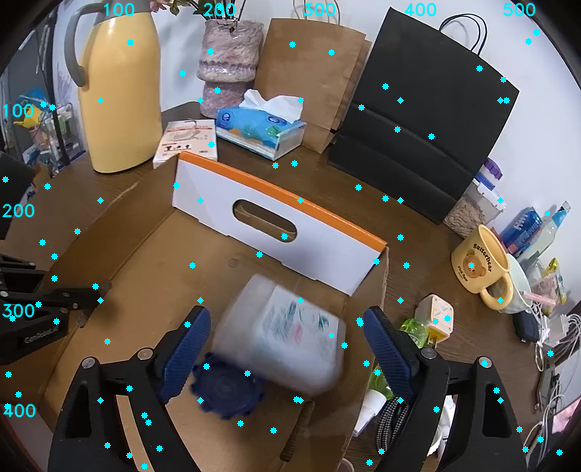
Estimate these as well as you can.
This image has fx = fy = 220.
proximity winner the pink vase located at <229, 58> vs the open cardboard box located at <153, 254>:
The open cardboard box
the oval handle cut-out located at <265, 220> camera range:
0.217 m
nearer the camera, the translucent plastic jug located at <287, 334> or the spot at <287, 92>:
The translucent plastic jug located at <287, 334>
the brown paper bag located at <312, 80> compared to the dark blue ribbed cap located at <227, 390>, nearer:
The dark blue ribbed cap
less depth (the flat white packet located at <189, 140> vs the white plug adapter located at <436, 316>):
The white plug adapter
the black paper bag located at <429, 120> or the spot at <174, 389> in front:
The spot at <174, 389>
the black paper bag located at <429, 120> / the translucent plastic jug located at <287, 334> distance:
0.362 m
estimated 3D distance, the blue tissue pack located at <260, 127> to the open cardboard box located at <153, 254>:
0.249 m
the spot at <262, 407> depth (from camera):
0.141 m
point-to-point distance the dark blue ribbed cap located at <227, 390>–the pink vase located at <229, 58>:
0.502 m
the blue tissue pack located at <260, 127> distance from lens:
0.318 m
